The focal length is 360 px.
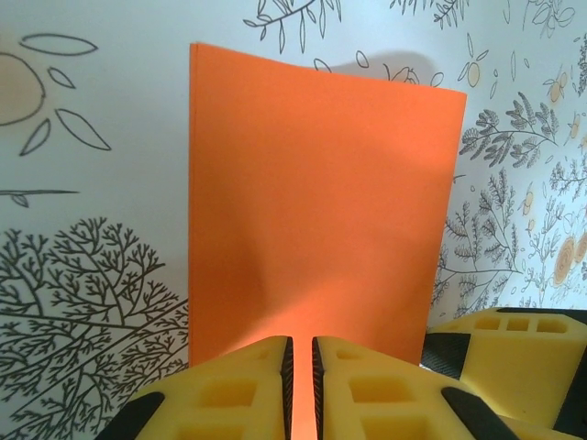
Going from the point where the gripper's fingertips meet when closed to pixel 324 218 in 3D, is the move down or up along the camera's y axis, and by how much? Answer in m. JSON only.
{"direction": "up", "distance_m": 0.035}

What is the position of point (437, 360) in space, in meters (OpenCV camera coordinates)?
(0.065, 0.064, 0.163)

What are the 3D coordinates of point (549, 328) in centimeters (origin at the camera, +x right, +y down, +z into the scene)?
(10.4, 4.5, 14.6)

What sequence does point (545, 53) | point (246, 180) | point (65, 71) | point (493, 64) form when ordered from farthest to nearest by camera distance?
1. point (545, 53)
2. point (493, 64)
3. point (246, 180)
4. point (65, 71)

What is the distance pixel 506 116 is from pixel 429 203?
71 millimetres

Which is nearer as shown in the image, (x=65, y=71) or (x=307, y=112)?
(x=65, y=71)

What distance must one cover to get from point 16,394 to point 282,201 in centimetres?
7.0

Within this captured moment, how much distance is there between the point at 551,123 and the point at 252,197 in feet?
0.649

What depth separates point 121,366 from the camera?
3.18 inches

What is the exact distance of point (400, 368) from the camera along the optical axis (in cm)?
7.1

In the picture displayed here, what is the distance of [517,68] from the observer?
0.537 ft

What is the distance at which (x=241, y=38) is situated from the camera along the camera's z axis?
8.2cm

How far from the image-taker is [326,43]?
0.317 feet

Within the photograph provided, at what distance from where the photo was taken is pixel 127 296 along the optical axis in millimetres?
78

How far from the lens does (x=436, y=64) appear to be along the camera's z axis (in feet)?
0.417

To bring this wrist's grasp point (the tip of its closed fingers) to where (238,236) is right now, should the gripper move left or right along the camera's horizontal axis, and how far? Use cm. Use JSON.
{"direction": "left", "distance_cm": 1.7}

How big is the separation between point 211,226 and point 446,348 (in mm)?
127

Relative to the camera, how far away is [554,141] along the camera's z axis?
0.688 feet

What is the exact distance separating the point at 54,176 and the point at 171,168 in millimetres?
22

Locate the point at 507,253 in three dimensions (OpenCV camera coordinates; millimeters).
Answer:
(120, 19, 202)

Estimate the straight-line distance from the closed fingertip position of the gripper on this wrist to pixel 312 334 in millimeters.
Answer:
23

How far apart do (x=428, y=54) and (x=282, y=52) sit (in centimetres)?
6.2

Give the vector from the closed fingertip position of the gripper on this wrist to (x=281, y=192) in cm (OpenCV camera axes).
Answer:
(-0.6, -4.2, 0.3)

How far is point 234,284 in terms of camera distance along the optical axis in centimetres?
9.4

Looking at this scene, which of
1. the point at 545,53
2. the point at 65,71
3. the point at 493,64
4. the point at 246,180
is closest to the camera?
the point at 65,71

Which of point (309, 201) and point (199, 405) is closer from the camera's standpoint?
point (199, 405)

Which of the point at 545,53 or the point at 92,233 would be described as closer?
the point at 92,233
